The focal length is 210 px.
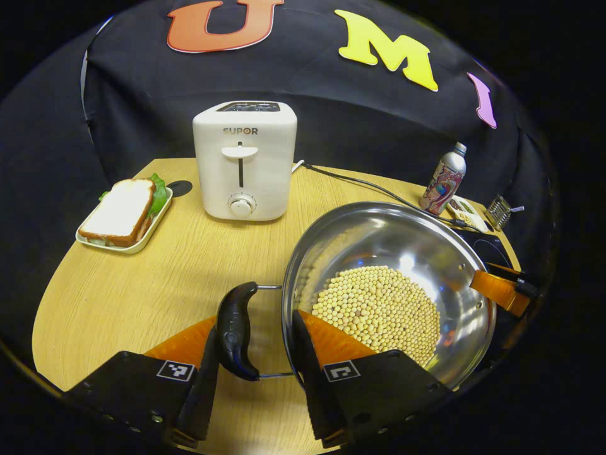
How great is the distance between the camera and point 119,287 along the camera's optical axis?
0.468ft

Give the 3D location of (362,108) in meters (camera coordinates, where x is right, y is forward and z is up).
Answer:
(0.176, 0.440, 0.357)

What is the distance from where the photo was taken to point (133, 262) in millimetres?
171

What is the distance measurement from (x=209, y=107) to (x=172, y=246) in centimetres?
41.0

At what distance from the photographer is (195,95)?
0.34 metres

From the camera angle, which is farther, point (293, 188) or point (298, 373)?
point (293, 188)

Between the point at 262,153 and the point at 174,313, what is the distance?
202 millimetres

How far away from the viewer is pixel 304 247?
161 mm

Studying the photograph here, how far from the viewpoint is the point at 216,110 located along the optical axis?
0.19 metres

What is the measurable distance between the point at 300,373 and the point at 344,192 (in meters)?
0.34

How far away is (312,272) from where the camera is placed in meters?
0.19

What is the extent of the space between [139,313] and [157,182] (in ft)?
0.73

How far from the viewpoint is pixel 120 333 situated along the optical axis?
107mm

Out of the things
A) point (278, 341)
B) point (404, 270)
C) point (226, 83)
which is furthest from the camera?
point (226, 83)

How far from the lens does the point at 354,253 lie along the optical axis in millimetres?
220

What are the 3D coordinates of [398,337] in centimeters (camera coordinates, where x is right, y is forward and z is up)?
(10.9, 16.9, -12.9)

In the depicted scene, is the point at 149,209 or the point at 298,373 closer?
the point at 298,373

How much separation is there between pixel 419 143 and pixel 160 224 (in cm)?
71.9

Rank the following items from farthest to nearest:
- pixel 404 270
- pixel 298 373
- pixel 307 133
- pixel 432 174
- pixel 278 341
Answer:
pixel 432 174, pixel 307 133, pixel 404 270, pixel 278 341, pixel 298 373

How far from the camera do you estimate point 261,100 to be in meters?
0.40

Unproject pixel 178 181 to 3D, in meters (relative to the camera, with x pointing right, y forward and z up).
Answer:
(-0.221, 0.305, 0.099)

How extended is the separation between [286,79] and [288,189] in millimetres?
375
